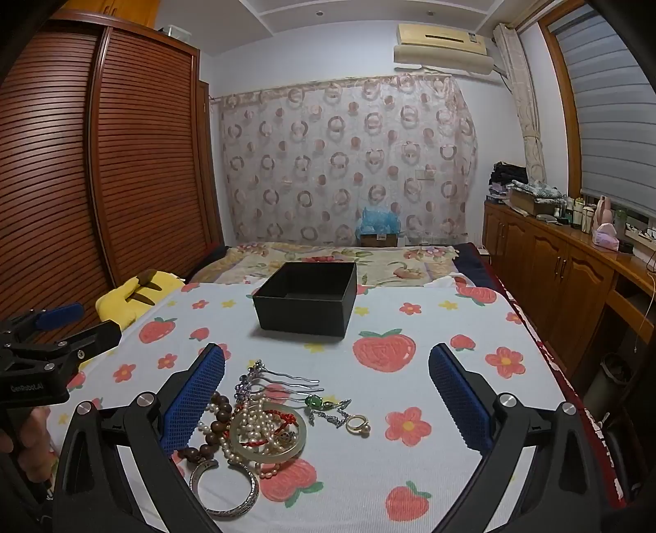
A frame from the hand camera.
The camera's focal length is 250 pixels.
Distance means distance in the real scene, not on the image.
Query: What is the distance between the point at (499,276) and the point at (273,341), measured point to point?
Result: Best guess: 201 cm.
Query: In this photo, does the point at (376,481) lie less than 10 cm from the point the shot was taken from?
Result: No.
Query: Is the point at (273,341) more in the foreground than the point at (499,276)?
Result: Yes.
